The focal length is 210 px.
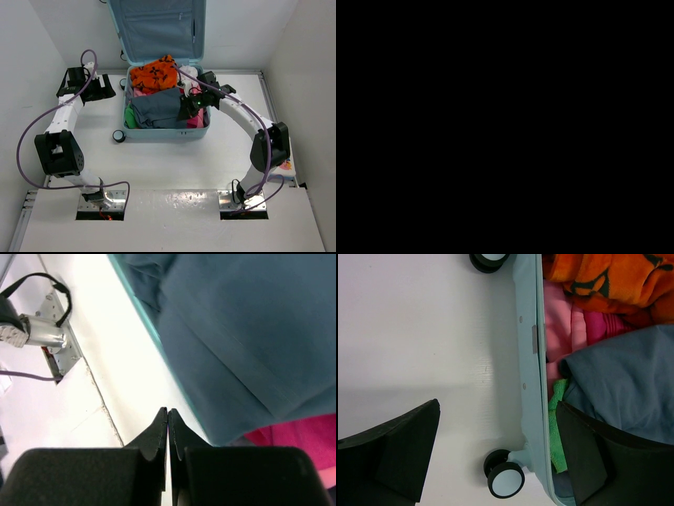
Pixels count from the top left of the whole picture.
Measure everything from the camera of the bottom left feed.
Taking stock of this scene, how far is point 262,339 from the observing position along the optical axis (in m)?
0.162

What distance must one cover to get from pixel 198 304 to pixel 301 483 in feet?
0.573

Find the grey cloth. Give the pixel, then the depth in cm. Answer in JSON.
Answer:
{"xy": [252, 333], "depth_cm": 16.5}

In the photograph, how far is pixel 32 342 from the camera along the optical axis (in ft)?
1.482

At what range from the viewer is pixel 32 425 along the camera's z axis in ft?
1.955

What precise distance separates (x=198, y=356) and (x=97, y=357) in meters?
0.315

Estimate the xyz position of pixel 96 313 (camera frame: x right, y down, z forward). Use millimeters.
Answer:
(-164, -150, 443)

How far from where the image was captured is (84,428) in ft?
1.560

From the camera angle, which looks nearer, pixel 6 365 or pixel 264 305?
pixel 264 305

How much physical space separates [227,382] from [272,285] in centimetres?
8.4

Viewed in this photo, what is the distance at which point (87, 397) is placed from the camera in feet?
1.527

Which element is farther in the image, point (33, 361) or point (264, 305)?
point (33, 361)

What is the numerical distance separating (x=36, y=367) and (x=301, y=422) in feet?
2.076

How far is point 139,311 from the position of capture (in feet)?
0.770

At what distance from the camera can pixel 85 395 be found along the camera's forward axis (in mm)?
470

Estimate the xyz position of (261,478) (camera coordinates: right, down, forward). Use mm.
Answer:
(14, 14, 31)

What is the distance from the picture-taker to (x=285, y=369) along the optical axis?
0.158 m

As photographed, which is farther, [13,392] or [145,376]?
[13,392]
